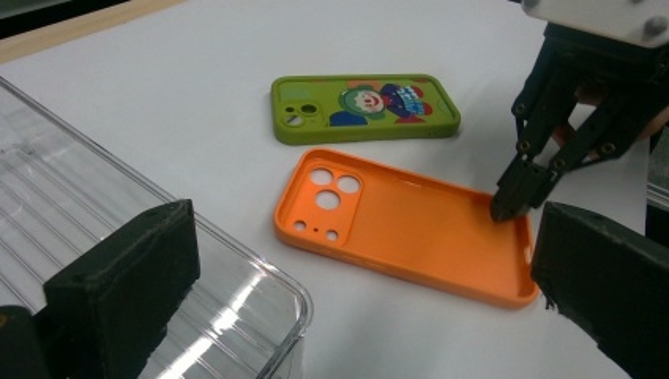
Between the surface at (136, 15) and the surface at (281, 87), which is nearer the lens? the surface at (281, 87)
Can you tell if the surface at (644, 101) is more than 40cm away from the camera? no
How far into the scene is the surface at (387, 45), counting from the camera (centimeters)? 37.4cm
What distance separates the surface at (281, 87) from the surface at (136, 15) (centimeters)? 27.6cm
